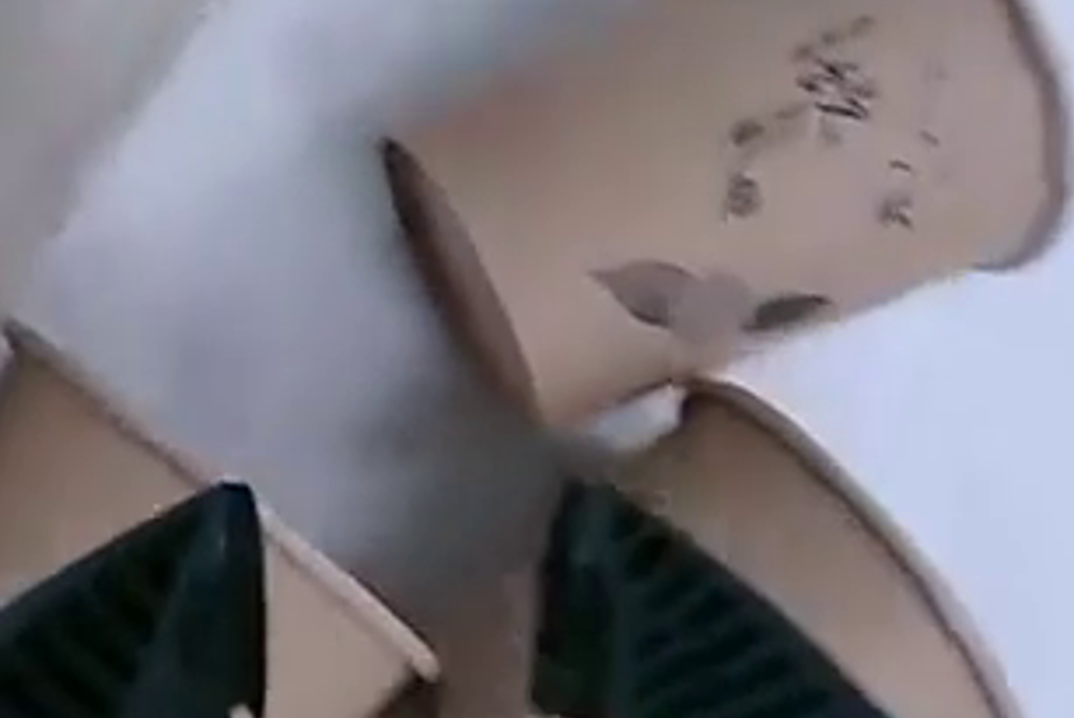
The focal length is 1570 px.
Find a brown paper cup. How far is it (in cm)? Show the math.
Position in the image: (813, 127)
Edges: (637, 7), (848, 312)
Size in pixels = √((848 - 637)² + (312 - 7)²) = 371 px
Real size ≈ 5.5 cm
Distance from the camera = focal length × real size / size in pixels = 1570 × 5.5 / 371 = 23.3 cm
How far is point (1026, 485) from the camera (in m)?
0.29
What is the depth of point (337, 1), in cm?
27.4
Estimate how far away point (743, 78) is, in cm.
22.5
